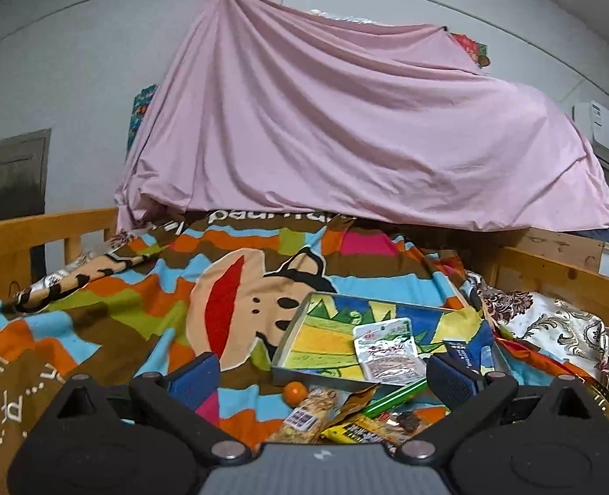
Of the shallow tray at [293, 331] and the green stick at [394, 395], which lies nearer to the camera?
green stick
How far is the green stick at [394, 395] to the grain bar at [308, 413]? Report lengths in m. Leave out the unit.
0.112
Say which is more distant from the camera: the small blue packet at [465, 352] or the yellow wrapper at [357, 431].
small blue packet
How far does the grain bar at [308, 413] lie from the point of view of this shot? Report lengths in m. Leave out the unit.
0.318
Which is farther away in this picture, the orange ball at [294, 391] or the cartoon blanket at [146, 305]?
cartoon blanket
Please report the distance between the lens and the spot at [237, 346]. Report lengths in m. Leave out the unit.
0.469
